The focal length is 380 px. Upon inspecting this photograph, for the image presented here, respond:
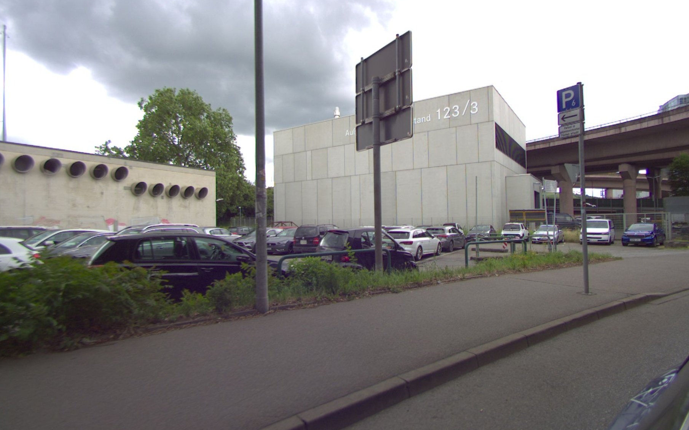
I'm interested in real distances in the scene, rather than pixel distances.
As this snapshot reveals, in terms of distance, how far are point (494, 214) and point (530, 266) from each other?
35369 millimetres

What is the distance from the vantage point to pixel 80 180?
2696cm

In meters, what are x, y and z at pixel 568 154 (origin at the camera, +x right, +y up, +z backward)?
(35.95, 9.42, -61.22)

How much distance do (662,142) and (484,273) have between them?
5276 centimetres

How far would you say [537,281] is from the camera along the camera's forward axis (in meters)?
7.89

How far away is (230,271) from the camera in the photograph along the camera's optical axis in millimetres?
6961

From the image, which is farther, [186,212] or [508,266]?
[186,212]

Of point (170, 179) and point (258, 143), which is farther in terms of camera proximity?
point (170, 179)

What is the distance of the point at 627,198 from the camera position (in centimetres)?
7329

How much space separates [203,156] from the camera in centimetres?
5430

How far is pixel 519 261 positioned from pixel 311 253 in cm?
595

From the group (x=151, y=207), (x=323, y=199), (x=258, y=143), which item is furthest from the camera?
(x=323, y=199)

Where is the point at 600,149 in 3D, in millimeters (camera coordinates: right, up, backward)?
(37378, 9265, -55659)

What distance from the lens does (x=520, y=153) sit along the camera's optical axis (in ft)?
184

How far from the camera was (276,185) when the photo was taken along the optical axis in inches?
2395

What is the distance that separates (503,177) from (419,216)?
1060 cm

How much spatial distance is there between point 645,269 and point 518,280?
4.45 meters

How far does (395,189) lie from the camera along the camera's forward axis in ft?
160

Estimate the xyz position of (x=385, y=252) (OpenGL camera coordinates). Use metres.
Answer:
(1.03, -0.90, -9.47)

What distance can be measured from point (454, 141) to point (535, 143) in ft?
83.8

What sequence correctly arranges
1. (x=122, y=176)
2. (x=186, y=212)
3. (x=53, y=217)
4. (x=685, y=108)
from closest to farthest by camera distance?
(x=53, y=217)
(x=122, y=176)
(x=186, y=212)
(x=685, y=108)

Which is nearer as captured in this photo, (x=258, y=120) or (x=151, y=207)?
(x=258, y=120)

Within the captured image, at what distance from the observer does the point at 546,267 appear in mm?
10116
